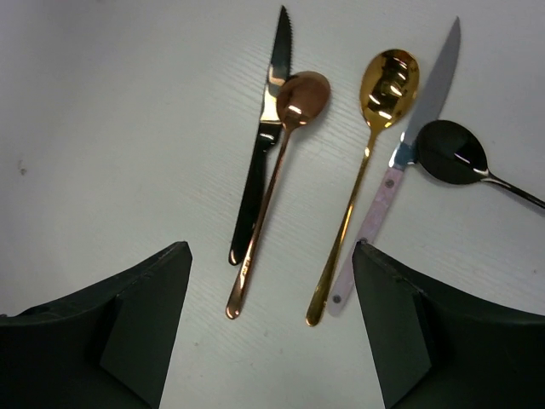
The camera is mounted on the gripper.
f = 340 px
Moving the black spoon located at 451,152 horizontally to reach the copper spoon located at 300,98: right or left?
left
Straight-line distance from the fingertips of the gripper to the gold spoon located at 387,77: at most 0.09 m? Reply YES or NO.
NO
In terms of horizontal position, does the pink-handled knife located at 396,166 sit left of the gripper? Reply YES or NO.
NO
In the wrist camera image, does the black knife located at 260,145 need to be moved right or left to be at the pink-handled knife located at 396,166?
right
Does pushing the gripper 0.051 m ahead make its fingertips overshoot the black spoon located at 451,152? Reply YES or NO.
NO
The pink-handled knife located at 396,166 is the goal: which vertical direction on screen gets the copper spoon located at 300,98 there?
down
